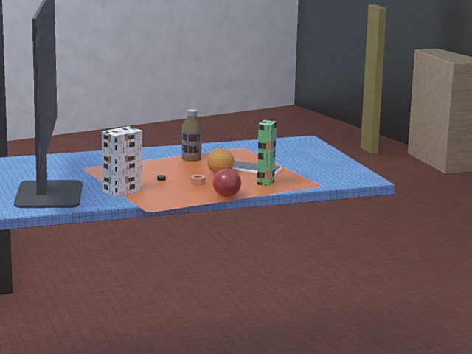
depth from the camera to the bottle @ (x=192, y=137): 3.38 m
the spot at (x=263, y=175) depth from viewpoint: 3.18 m
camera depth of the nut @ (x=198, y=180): 3.17 m
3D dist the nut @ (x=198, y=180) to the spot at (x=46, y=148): 0.47 m
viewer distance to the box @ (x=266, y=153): 3.16 m
